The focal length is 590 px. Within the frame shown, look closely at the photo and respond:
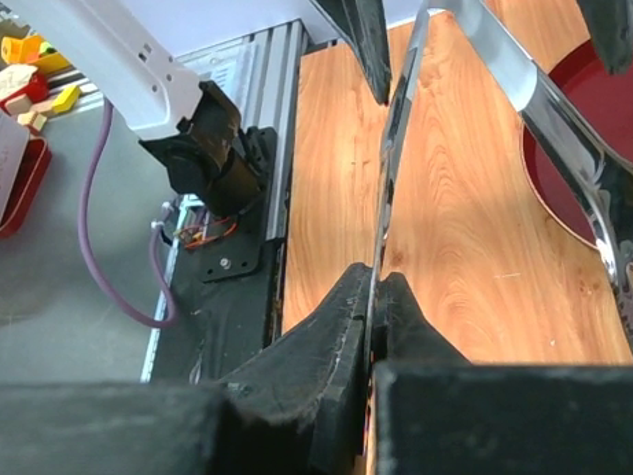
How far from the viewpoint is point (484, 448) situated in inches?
1.24

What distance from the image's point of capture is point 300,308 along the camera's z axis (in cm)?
56.4

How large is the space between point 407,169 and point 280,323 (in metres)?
0.198

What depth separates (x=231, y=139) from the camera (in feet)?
1.941

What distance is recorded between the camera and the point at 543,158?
20.61 inches

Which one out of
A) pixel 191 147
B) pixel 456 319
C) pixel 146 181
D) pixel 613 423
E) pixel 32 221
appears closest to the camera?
pixel 613 423

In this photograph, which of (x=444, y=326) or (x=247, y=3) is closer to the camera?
(x=444, y=326)

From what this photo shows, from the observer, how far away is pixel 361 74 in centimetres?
70.9

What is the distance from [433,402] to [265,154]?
655 millimetres

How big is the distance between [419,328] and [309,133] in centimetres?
60.9

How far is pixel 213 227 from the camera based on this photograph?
0.659m

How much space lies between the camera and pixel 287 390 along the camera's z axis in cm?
7.4

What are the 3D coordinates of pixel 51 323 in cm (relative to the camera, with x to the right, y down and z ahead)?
(-28.8, 9.3, 70.0)

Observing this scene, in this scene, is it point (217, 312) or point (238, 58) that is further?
point (238, 58)

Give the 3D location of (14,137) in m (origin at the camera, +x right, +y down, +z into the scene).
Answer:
(-0.413, -0.139, 0.872)

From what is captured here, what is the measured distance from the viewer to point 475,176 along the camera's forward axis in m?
0.554

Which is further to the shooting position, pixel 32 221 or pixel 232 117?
pixel 32 221

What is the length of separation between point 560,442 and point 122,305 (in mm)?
640

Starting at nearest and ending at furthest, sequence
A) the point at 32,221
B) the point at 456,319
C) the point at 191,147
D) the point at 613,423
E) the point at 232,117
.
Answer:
1. the point at 613,423
2. the point at 456,319
3. the point at 191,147
4. the point at 232,117
5. the point at 32,221

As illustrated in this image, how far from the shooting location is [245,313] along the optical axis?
1.928ft

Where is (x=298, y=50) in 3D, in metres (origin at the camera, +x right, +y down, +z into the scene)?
(-0.022, -0.254, 0.798)

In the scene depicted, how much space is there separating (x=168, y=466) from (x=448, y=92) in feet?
2.097

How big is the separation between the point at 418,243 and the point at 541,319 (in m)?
0.137
